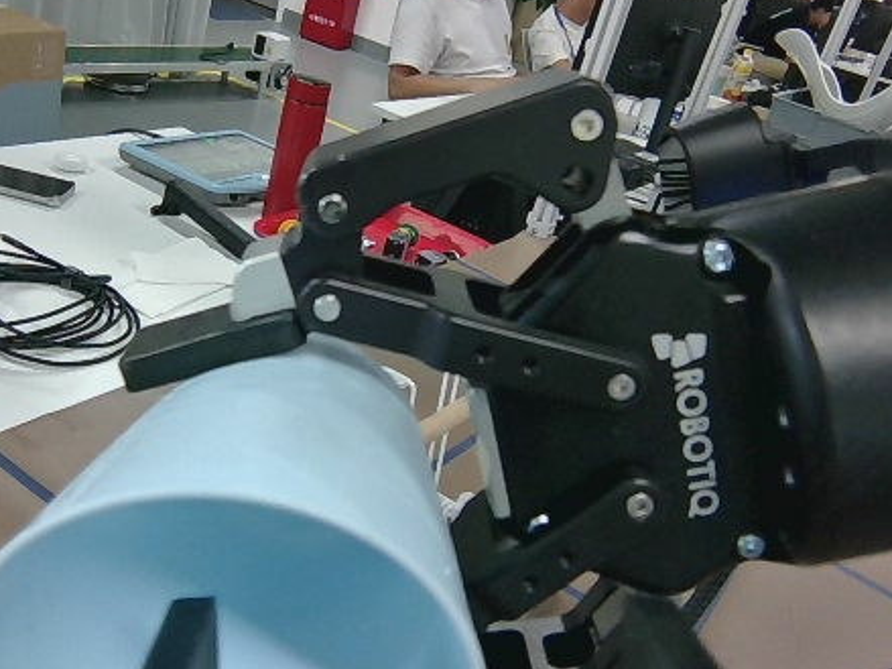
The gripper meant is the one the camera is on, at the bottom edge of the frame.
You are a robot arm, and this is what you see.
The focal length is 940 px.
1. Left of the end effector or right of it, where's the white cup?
left
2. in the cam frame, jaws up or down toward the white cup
up
